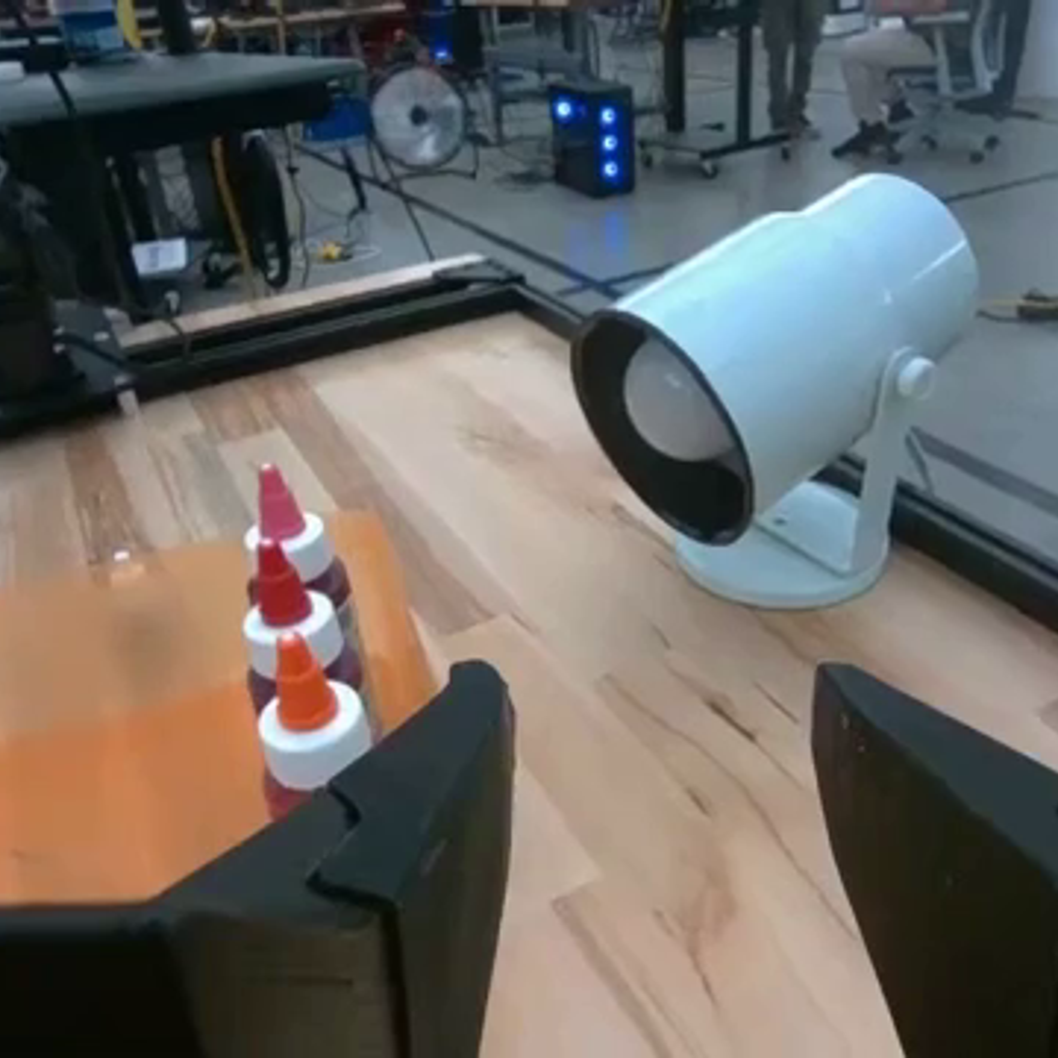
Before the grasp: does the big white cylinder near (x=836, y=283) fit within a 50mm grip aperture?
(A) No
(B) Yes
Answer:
A
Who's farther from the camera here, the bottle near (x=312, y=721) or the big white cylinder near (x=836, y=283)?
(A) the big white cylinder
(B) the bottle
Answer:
A
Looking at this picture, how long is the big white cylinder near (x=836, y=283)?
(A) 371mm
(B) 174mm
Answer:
B
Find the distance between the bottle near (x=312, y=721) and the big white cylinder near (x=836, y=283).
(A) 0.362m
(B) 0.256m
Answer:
B
